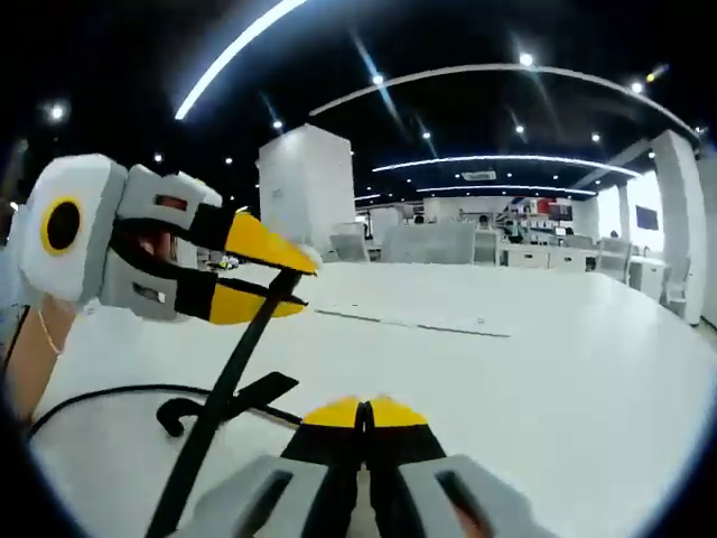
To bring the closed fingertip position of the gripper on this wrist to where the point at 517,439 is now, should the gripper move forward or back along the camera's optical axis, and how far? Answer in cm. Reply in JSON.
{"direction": "back", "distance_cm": 2.9}

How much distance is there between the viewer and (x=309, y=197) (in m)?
2.767

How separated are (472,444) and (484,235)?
2.063m

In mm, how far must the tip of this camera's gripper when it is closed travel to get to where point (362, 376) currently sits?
75

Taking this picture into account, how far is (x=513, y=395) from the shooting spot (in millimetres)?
141

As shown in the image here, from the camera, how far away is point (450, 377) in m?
0.182

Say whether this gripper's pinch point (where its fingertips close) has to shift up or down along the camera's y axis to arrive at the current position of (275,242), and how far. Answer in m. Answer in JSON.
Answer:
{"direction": "up", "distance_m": 0.076}

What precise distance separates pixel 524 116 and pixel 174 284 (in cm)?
444.8

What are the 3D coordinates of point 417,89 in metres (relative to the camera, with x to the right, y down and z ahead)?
(0.764, -2.702, 2.332)

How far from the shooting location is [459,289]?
0.472 meters

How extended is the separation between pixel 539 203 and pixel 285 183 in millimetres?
5718

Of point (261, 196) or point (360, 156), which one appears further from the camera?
point (360, 156)

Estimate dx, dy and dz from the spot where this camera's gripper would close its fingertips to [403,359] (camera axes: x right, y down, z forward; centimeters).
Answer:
(3.0, 1.7, 9.5)

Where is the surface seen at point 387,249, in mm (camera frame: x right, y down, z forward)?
(121, -173, 1106)

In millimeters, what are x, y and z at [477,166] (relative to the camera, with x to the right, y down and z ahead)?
(2652, -2728, 4420)

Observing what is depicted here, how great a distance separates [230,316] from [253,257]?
0.032 metres

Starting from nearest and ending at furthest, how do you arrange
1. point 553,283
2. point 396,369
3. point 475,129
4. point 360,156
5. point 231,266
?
1. point 396,369
2. point 553,283
3. point 231,266
4. point 475,129
5. point 360,156

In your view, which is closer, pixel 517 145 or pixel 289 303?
pixel 289 303

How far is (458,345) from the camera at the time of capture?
23.8 cm

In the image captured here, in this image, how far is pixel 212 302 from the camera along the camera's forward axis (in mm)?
99

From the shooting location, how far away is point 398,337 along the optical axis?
10.72 inches

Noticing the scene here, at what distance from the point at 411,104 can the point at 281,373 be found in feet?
12.698

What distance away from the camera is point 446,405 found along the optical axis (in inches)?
5.83

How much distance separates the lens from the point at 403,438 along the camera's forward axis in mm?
68

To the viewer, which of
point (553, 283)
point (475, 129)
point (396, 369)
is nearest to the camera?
point (396, 369)

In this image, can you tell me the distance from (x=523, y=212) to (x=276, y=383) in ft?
20.888
